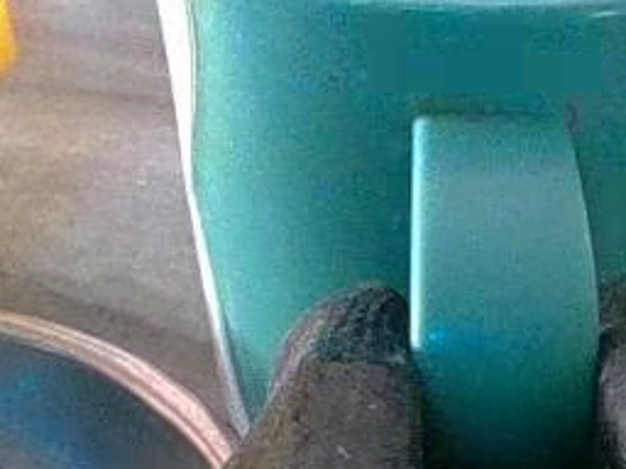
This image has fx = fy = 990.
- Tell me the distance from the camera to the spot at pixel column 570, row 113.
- 9.8 cm
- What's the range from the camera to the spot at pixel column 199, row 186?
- 13.1 cm
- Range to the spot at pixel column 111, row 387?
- 16.2 cm
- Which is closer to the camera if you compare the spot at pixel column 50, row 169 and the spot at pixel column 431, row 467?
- the spot at pixel column 431, row 467
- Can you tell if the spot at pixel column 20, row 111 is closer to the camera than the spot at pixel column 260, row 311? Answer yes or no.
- no
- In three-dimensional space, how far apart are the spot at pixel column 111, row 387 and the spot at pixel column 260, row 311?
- 4.6 cm
